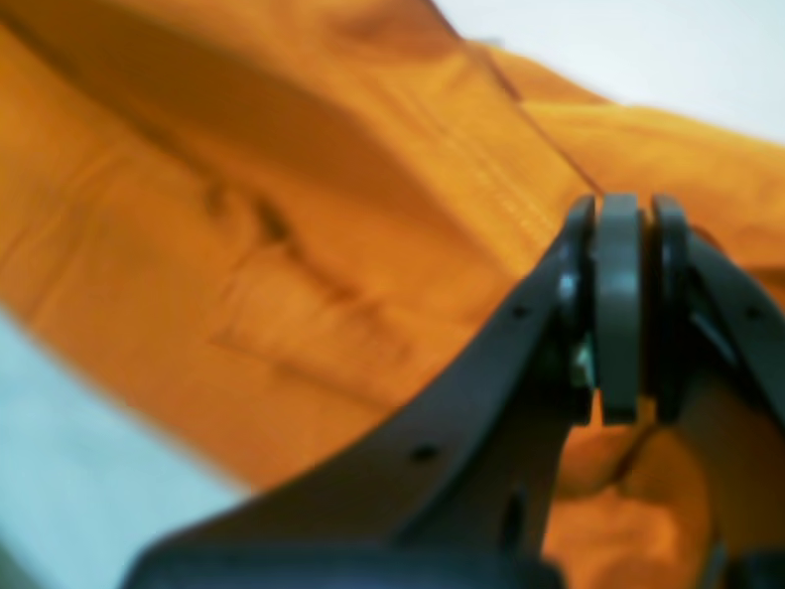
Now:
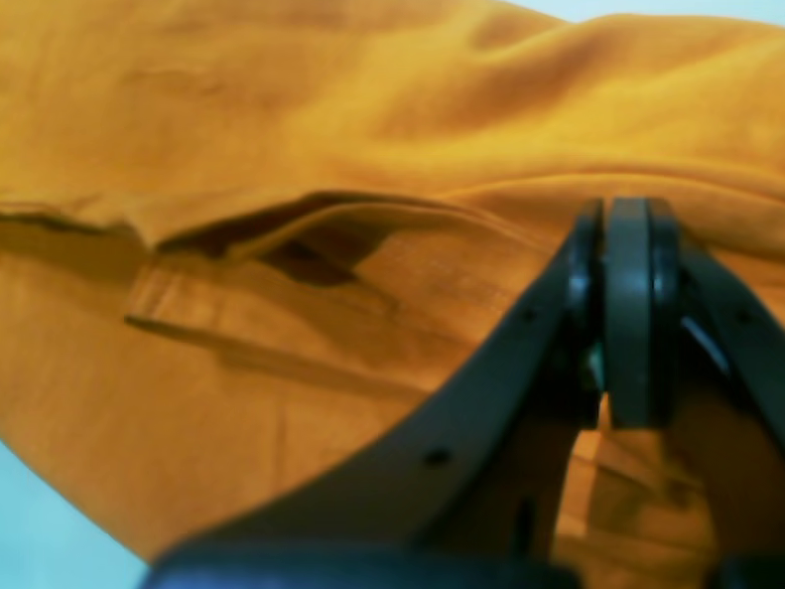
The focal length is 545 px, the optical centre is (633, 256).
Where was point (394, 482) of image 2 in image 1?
on the gripper
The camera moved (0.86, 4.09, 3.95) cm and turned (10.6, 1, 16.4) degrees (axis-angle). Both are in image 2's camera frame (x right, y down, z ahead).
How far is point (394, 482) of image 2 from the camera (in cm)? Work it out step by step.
In image 1: it moves with the camera, so can't triangulate
Estimated depth ≈ 5.4 cm
